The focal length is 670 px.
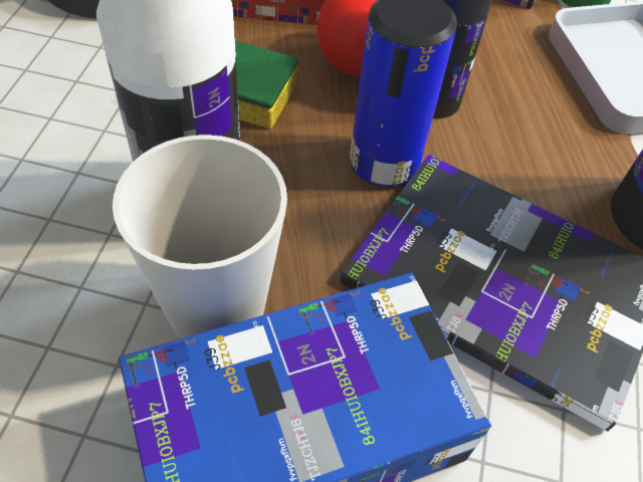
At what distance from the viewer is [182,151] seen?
0.365 m

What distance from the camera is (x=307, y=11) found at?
590 mm

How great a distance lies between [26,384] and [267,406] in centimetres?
15.9

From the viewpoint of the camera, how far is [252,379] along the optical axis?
1.121 feet

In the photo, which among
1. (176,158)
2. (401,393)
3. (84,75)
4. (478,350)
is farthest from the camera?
(84,75)

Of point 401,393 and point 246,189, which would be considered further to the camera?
point 246,189

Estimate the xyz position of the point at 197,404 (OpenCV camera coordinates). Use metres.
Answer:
(-0.061, 0.081, 0.332)

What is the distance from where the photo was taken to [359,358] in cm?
35.2

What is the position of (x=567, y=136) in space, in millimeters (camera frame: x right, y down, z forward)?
(196, -84, 538)

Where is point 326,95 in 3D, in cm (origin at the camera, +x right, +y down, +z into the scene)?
(0.4, -11.8, 54.9)

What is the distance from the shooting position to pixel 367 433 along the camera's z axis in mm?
329

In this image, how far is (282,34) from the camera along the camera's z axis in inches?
23.26

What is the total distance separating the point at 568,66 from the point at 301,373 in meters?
0.395

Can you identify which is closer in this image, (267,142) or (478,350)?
(478,350)

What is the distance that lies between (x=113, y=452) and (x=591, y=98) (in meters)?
0.453

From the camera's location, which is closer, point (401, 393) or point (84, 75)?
point (401, 393)

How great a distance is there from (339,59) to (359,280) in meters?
0.195

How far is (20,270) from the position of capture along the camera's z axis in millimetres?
440

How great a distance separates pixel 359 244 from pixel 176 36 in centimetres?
19.5

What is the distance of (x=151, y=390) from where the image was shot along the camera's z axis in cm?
33.5

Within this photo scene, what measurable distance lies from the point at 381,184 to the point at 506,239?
0.317 feet

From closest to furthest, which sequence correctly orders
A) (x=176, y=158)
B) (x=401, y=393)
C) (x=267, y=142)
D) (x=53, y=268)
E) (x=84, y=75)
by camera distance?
1. (x=401, y=393)
2. (x=176, y=158)
3. (x=53, y=268)
4. (x=267, y=142)
5. (x=84, y=75)

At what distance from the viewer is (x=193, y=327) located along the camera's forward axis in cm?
38.1
